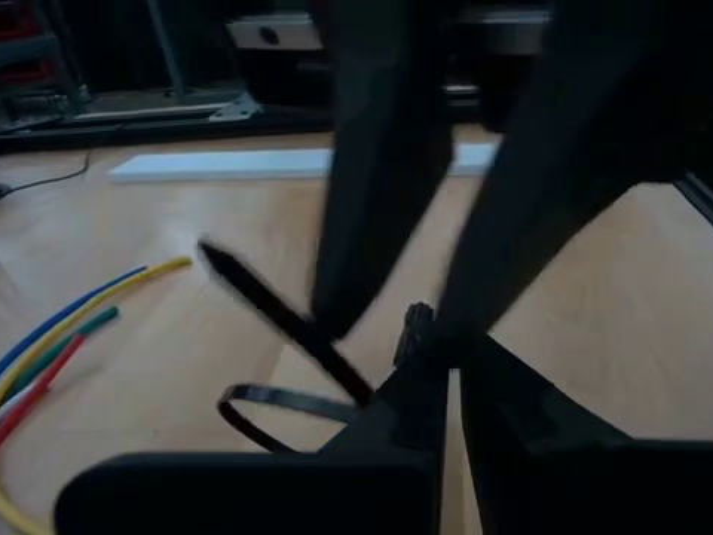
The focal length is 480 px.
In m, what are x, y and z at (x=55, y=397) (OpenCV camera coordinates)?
(-0.140, 0.061, 0.237)

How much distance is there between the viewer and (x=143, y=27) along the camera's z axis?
151.41 inches

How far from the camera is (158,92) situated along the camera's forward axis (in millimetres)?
4097

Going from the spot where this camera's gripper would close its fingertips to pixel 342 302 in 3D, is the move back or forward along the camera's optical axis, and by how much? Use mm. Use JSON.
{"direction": "back", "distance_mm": 19}

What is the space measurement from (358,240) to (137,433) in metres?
0.172

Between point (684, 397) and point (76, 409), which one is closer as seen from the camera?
point (684, 397)

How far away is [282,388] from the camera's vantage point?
219 mm

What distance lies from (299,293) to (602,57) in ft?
0.752

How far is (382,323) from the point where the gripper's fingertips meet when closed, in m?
0.142

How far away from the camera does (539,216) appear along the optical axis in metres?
0.070

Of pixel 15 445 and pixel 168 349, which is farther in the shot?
pixel 168 349

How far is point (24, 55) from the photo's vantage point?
340.5 cm

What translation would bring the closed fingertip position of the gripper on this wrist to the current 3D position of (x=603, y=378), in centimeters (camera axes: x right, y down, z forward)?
(8.5, 2.7, 8.8)

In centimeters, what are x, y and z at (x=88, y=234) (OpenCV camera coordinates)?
(-20.7, -2.6, 39.3)

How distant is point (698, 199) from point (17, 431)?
0.416 m

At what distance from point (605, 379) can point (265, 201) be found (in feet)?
0.964

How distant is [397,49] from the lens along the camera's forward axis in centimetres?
8.8

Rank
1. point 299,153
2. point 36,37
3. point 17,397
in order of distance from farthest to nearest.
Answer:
point 36,37, point 299,153, point 17,397

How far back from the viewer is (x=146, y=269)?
0.329 metres

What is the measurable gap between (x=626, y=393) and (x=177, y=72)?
289.9 centimetres

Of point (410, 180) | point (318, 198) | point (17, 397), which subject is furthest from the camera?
point (318, 198)

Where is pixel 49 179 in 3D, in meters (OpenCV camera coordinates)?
(-0.316, -0.091, 0.528)

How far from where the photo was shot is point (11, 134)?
0.640 m

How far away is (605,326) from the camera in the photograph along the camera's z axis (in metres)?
0.223

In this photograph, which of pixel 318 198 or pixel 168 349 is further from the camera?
pixel 318 198

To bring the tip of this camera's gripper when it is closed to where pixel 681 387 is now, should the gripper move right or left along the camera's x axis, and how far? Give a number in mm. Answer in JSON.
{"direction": "right", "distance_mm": 113}
